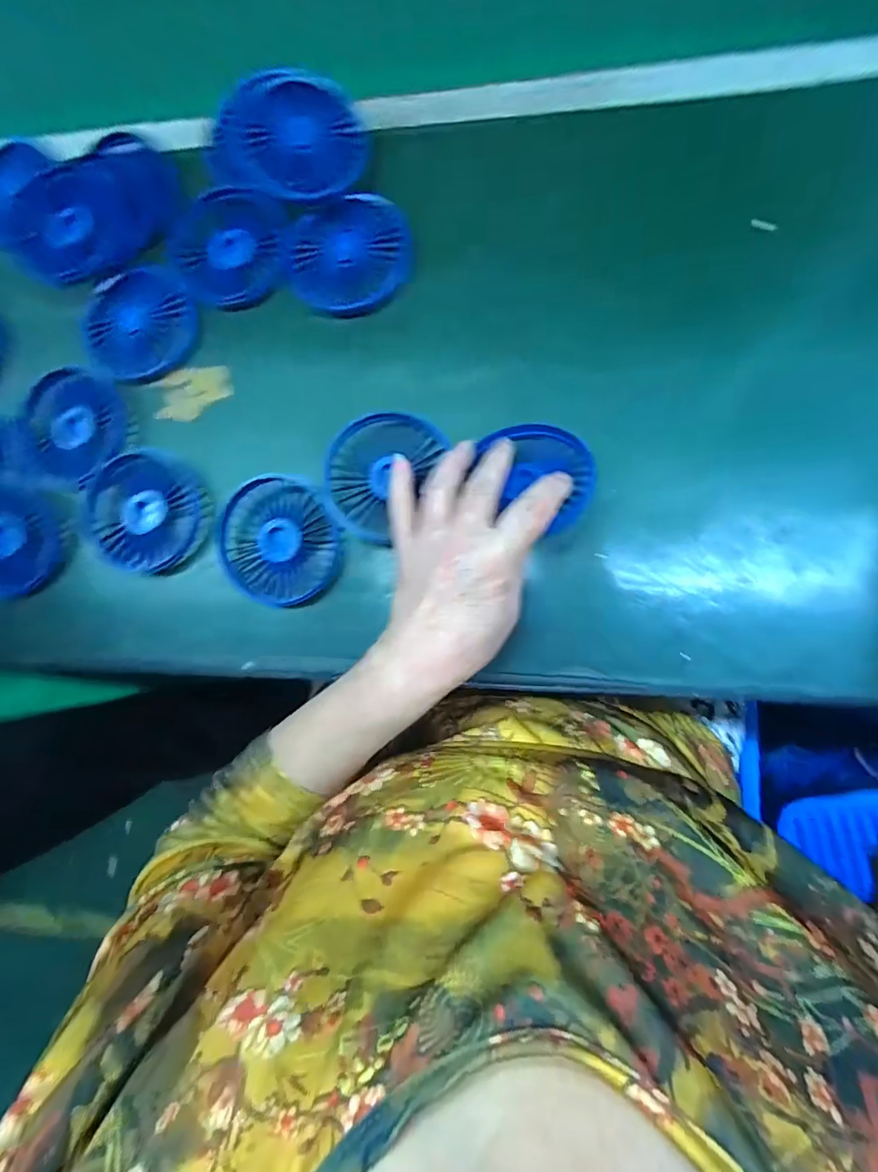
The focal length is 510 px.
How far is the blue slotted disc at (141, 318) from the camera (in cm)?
38.8
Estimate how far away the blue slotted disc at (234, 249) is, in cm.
38.1
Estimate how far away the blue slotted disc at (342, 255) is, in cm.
36.7
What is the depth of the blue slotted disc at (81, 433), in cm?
38.2
